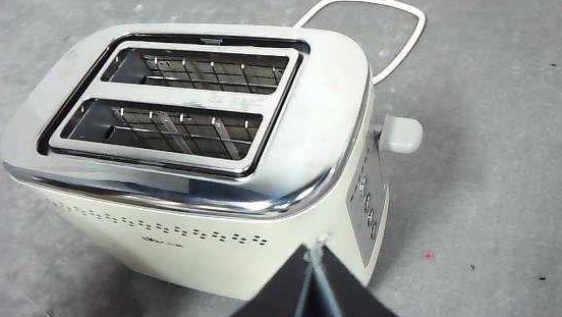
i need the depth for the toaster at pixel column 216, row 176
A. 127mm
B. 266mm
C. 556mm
B
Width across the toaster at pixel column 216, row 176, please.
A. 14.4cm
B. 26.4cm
B
